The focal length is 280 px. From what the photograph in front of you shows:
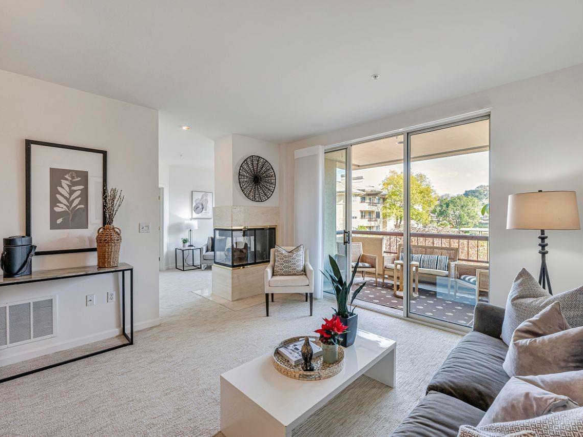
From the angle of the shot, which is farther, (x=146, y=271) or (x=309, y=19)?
(x=146, y=271)

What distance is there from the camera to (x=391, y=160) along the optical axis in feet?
17.8

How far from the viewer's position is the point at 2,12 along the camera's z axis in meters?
1.78

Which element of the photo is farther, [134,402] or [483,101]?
[483,101]

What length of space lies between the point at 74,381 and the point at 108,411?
57 centimetres

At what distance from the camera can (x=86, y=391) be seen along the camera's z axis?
2053mm

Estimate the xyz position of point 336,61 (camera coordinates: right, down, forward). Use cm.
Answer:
(37, -128, 228)

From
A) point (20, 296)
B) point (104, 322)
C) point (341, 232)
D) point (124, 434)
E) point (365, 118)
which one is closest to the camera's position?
point (124, 434)

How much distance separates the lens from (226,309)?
3.83 m

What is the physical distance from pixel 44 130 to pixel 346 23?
282cm

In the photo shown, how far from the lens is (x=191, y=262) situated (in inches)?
278

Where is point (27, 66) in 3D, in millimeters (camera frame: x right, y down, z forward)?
(-2200, -1274, 2405)

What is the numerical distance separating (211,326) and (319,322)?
1.25 metres

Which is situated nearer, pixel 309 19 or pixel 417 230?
pixel 309 19

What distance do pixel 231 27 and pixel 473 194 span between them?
2910mm

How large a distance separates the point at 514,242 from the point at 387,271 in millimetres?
2388

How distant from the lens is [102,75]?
99.9 inches

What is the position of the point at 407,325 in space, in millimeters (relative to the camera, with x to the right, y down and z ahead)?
(1356, 1242, 3218)

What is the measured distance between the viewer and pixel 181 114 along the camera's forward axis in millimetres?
3497

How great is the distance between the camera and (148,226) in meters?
3.27

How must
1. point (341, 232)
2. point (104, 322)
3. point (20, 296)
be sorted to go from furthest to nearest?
point (341, 232) → point (104, 322) → point (20, 296)

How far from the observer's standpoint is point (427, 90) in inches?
109

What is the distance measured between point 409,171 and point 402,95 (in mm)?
945
